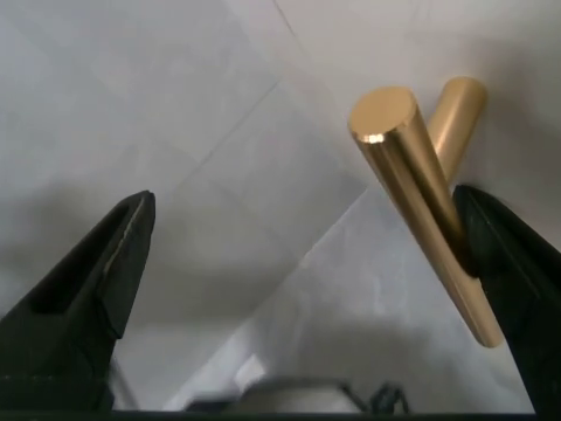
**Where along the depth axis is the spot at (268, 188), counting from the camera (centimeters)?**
70.4

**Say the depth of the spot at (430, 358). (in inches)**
27.1

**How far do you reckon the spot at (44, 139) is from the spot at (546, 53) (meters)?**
0.536

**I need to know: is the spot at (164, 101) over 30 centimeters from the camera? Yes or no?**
Yes.

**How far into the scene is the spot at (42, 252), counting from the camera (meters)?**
0.580

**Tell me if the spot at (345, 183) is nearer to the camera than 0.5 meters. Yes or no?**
No.

